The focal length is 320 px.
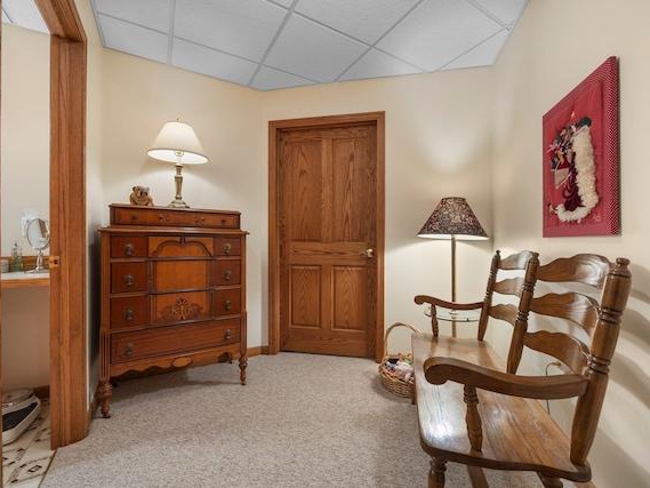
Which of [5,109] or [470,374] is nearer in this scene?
[470,374]

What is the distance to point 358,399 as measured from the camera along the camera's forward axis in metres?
2.11

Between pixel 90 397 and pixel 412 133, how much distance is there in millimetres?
2961

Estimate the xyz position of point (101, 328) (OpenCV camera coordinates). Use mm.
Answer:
(-1286, 488, 1899)

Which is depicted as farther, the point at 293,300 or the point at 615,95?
the point at 293,300

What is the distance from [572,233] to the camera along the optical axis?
1.31 metres

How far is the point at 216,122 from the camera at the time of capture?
2.85 m

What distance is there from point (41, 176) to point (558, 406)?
3.32 meters

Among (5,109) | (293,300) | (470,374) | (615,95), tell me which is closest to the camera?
(470,374)

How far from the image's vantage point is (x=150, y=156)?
2.53m

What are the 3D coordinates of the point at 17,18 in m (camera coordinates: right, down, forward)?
(-1.89, -1.39, 2.06)

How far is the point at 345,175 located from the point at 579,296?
2.20m

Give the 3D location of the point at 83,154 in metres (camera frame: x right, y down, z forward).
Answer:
(-1.27, -0.47, 1.75)

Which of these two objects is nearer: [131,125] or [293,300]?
[131,125]

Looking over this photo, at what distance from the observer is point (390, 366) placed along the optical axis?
2.30 meters

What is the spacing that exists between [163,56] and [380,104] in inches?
70.0

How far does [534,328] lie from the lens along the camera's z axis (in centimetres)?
170

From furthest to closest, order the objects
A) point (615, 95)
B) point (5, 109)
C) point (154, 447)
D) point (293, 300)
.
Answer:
point (293, 300) > point (5, 109) > point (154, 447) > point (615, 95)

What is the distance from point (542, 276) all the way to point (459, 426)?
687mm

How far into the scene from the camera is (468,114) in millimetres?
2621

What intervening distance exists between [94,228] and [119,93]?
111 centimetres

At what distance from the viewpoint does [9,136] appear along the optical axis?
6.97ft

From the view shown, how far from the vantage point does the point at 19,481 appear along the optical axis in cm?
145
